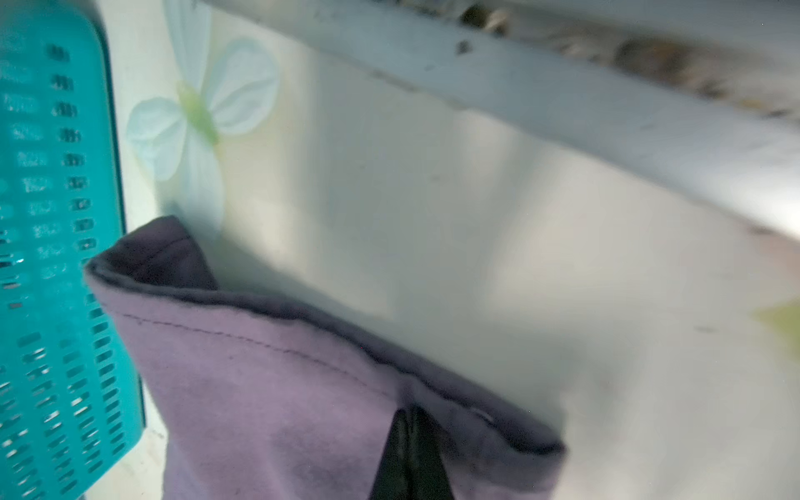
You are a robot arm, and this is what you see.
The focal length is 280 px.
**If the teal basket near (76, 419) is the target, which direction of camera turn would worsen the aim, left or right?**
right

**Does the part of the fabric near (279, 389) lie within pixel columns 0 to width / 2?**
yes

**For someone being photographed and looking back at this camera, is the teal basket near (76, 419) on their right or left?**
right

